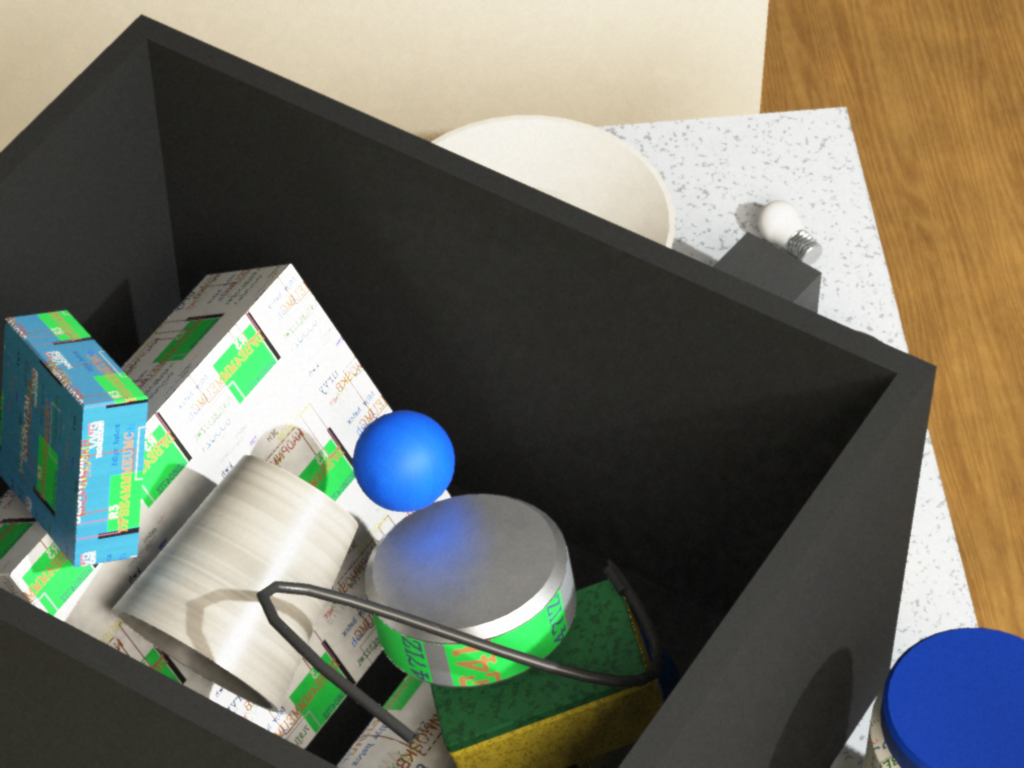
range to the box at <72, 437>	122 centimetres.
Distance (the spot at pixel <406, 721>, the sponge at <554, 704>)	10 centimetres.
the sponge at <554, 704> depth estimate	125 centimetres.
more distant: the spot at pixel <660, 39> or the ball at <403, 461>	The spot at pixel <660, 39>.
the spot at pixel <868, 694>-to-spot at pixel <921, 88> depth gap	142 centimetres.
the cup at <227, 576> camera depth	123 centimetres.
the spot at pixel <148, 449> observed depth	130 centimetres.
the spot at pixel <406, 721> depth from viewpoint	133 centimetres.
